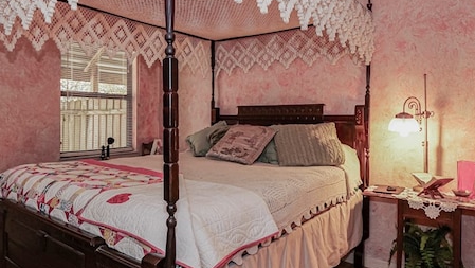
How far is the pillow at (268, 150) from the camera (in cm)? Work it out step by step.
Edge pixels: (273, 137), (273, 164)
True size ~ 24.4 cm
Size in the image = 164 - 137 = 27 px
Focal length ~ 350 px
Distance from the camera = focal length * true size / size in the image = 350 * 24.4 / 27 = 316.3 cm
